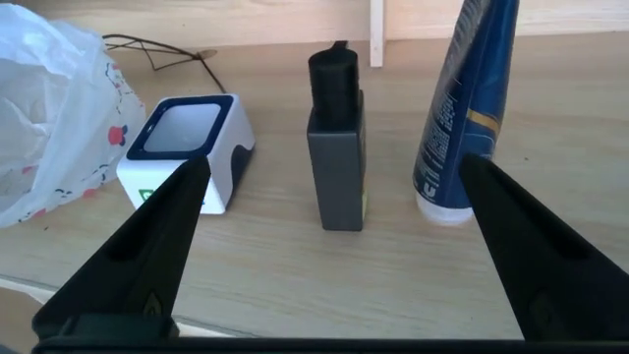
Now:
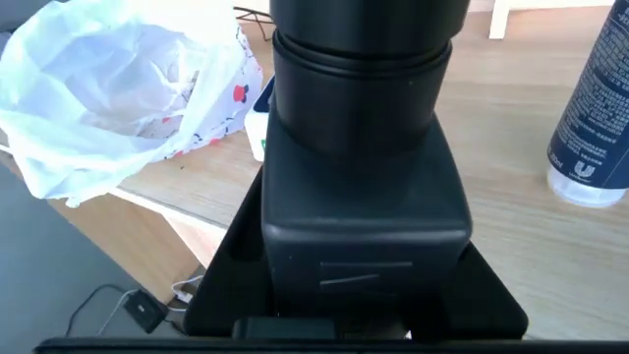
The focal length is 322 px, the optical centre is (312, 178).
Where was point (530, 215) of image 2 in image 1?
[408, 243]
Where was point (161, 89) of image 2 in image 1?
[22, 132]
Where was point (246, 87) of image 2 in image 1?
[124, 127]
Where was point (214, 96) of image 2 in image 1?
[80, 143]
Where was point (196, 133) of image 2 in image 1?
[58, 188]
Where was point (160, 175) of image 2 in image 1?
[17, 240]
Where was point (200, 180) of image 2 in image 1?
[69, 241]
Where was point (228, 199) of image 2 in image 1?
hidden
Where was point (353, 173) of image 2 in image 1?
moved
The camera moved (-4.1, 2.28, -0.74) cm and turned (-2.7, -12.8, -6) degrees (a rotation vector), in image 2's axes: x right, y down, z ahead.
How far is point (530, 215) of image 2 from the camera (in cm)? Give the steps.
Same point in image 1: (408, 243)
Lens distortion: small
With the camera's turn undone = (408, 243) rotated by (2.7, 12.8, 6) degrees = (484, 247)
Parallax in x = 484 - 530 = -46 px
Pixels from centre = 484 - 312 = 172 px
Depth = (focal length * move right - pixels from centre * move ahead) / parallax = (322 * (-4.1) - 172 * (-0.74)) / (-46) = (-1320.2 - (-127.28)) / (-46) = -1192.92 / (-46) = 25.9 cm
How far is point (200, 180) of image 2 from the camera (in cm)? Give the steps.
Same point in image 1: (69, 241)
Lens distortion: small
With the camera's turn undone = (69, 241) rotated by (2.7, 12.8, 6) degrees = (164, 200)
Parallax in x = 164 - 200 = -36 px
Pixels from centre = 164 - 312 = -148 px
Depth = (focal length * move right - pixels from centre * move ahead) / parallax = (322 * (-4.1) - (-148) * (-0.74)) / (-36) = (-1320.2 - 109.52) / (-36) = -1429.72 / (-36) = 39.7 cm
